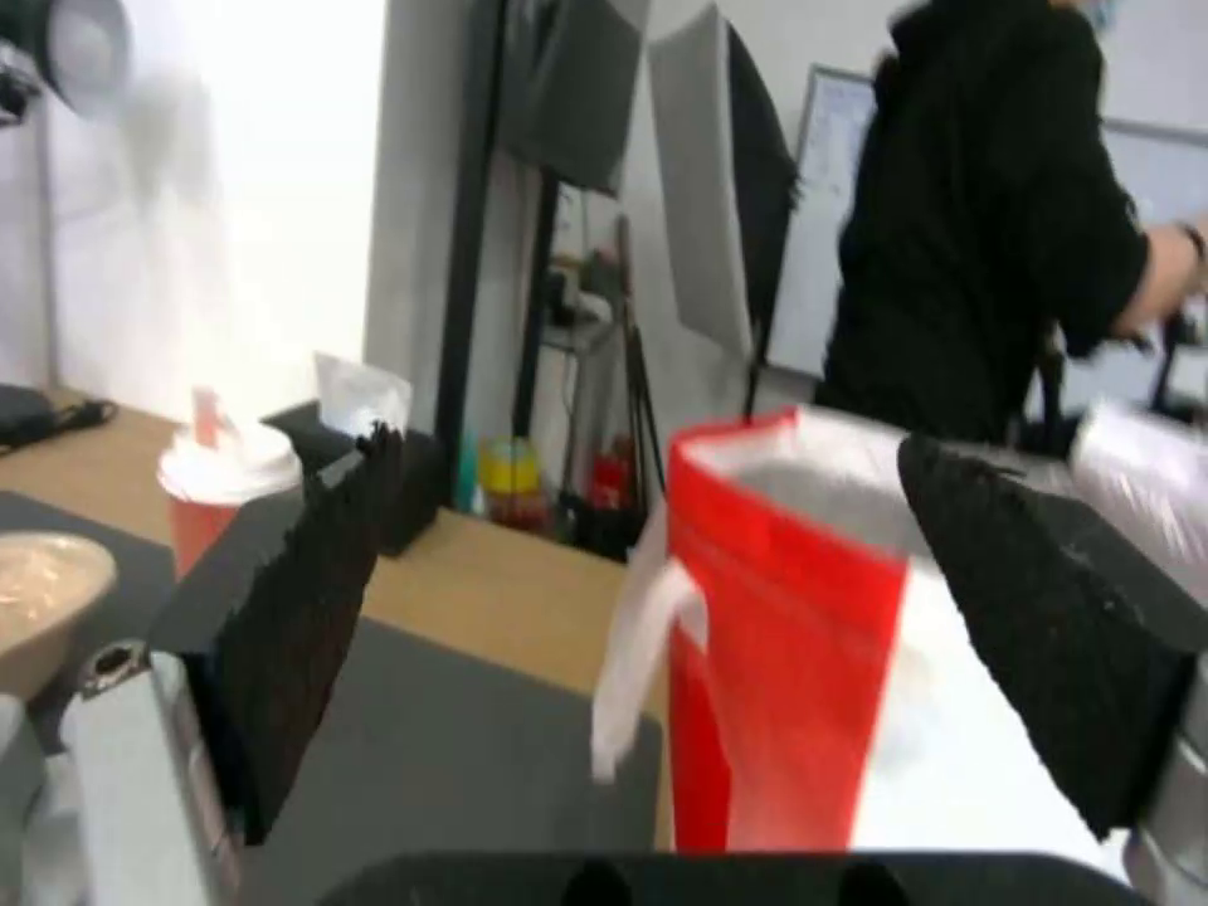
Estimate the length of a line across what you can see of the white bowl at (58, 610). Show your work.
Physical size ~ 10.6 cm
Edges: (58, 535), (58, 670)
Size in pixels = 670 - 535 = 135 px
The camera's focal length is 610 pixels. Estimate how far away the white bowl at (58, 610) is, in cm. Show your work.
Distance = focal length * physical size / size in pixels = 610 * 10.6 / 135 = 47.9 cm
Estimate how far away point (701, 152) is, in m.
1.590
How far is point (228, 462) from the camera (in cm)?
42.2
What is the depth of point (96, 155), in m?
0.916
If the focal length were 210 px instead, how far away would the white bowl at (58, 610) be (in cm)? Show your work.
Distance = focal length * physical size / size in pixels = 210 * 10.6 / 135 = 16.5 cm
